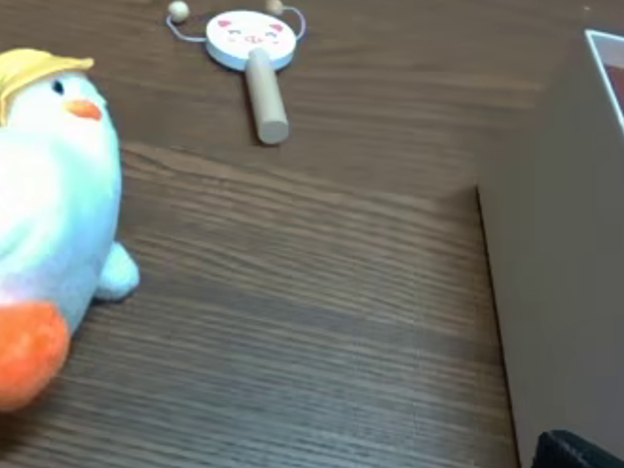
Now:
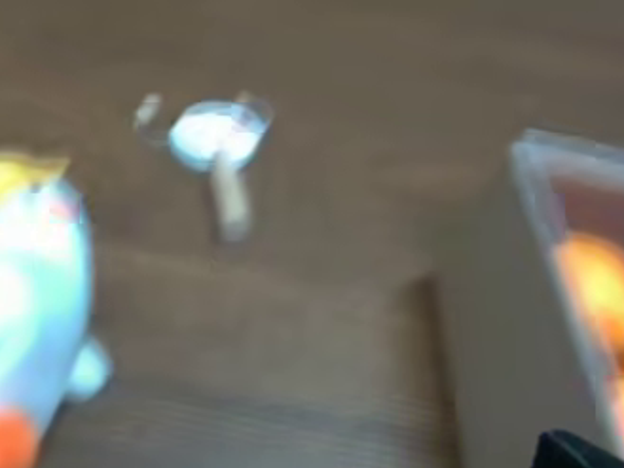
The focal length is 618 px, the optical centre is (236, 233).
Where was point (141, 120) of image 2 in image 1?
[175, 14]
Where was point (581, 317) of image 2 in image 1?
out of view
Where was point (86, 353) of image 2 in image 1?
[117, 249]
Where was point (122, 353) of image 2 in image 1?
[154, 251]
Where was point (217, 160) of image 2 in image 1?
[254, 59]
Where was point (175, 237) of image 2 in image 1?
[209, 137]
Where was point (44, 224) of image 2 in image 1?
[72, 119]
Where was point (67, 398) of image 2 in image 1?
[98, 294]
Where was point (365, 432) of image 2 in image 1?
[405, 340]
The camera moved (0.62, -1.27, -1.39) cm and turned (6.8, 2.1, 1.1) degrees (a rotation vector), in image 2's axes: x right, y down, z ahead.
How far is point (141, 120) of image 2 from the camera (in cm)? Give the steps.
Same point in image 1: (175, 14)
Lens distortion: small
Without the rotation = (175, 14) rotated by (-6.8, -2.1, -1.1) degrees = (151, 94)
Disparity in y = 94 - 120 = -26 px
Pixels from centre = 94 - 233 = -139 px
Depth = (focal length * move down - pixels from centre * move ahead) / disparity = (618 * (-1.27) - (-139) * (-1.39)) / (-26) = (-784.86 - 193.21) / (-26) = -978.07 / (-26) = 37.6 cm
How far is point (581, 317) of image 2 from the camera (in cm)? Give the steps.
Same point in image 1: out of view, so can't triangulate
Depth: about 19.7 cm
